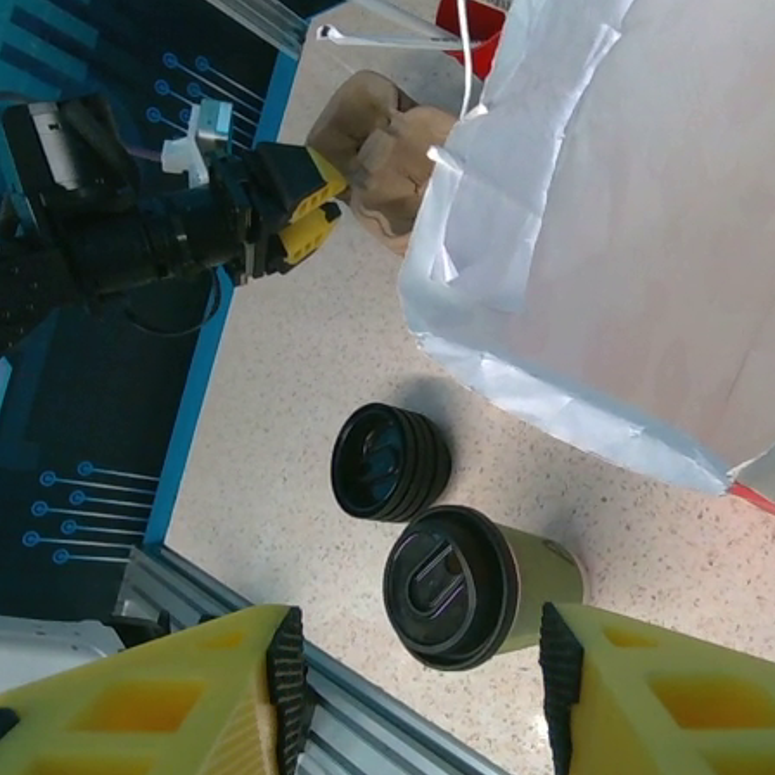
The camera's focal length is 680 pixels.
which way to nudge the arm for the paper bag @ (663, 234), left or right -> right
What is the projected distance from the fingertips to the paper bag @ (663, 234) along the approach direction? -> approximately 24.5 centimeters
